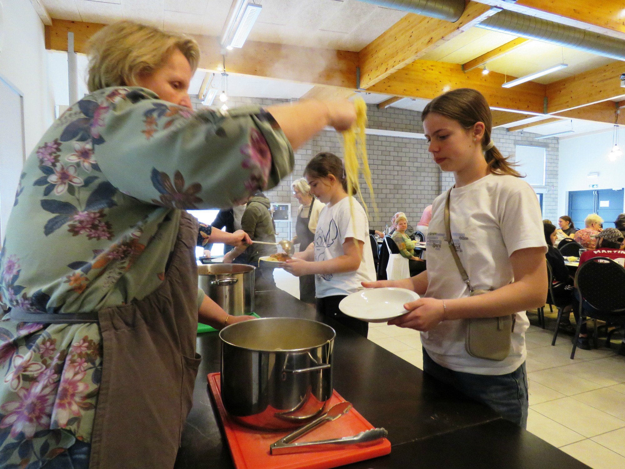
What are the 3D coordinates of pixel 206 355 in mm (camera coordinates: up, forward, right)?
(-379, 1206, -331)

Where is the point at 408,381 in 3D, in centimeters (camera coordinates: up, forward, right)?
(-38, 101, 25)

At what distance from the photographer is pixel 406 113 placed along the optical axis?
29.8 feet

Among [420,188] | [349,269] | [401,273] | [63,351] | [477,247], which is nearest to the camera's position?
[63,351]

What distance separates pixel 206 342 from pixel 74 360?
858mm

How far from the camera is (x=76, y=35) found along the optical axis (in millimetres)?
4480

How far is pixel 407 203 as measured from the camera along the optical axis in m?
9.96

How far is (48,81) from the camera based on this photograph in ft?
16.1

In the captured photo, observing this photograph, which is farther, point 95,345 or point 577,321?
point 577,321

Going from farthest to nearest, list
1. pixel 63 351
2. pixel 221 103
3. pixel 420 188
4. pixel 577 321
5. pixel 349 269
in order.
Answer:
pixel 420 188
pixel 221 103
pixel 577 321
pixel 349 269
pixel 63 351

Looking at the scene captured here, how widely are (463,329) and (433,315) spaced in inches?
6.4

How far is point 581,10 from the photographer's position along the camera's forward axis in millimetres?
3611

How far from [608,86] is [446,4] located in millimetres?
4107

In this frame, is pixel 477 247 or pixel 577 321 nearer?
pixel 477 247

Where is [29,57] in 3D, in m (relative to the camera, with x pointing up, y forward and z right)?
(1.69, 3.69, -2.70)

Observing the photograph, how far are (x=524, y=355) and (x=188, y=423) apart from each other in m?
0.95

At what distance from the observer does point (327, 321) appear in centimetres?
158

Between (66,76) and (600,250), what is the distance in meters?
7.62

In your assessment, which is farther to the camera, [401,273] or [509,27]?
[401,273]

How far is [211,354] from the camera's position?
1.22 m

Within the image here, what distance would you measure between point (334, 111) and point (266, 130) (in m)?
0.18

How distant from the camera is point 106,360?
517mm

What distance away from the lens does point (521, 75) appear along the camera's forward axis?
6566 mm
